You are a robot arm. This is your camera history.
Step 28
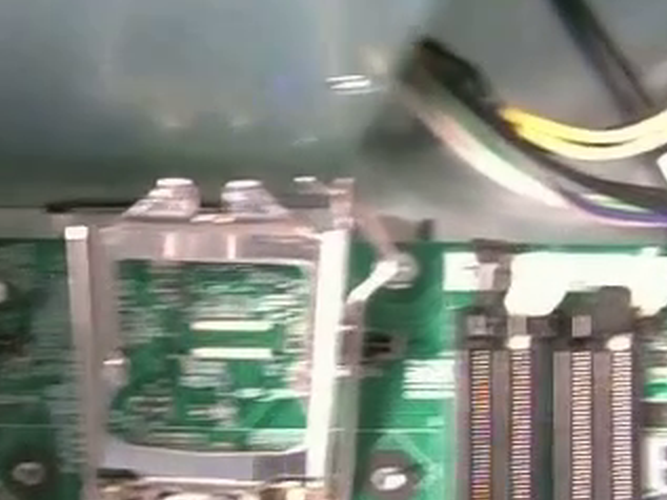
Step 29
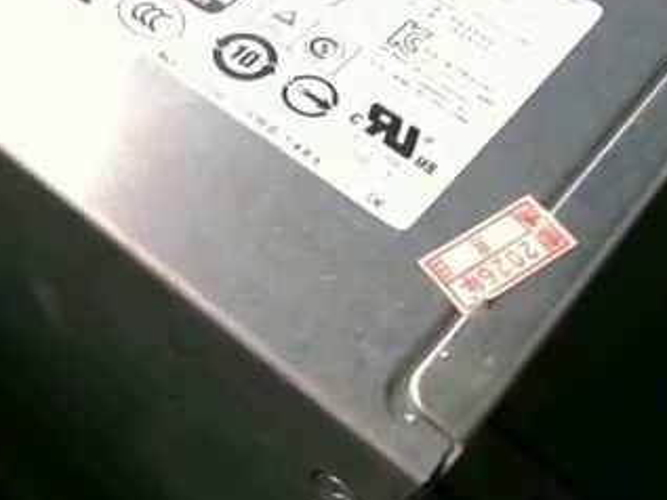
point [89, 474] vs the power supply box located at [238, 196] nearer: The power supply box located at [238, 196].
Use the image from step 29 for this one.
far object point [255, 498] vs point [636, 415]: Point [636, 415].
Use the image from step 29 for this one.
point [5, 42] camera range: 9 centimetres.
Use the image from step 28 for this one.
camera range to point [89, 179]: 16 centimetres.
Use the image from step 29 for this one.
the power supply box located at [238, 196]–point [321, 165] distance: 1 centimetre.
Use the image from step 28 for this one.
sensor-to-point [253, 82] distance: 11 centimetres.
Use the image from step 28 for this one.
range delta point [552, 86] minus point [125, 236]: 5 centimetres.
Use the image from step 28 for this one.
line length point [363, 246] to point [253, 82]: 6 centimetres.
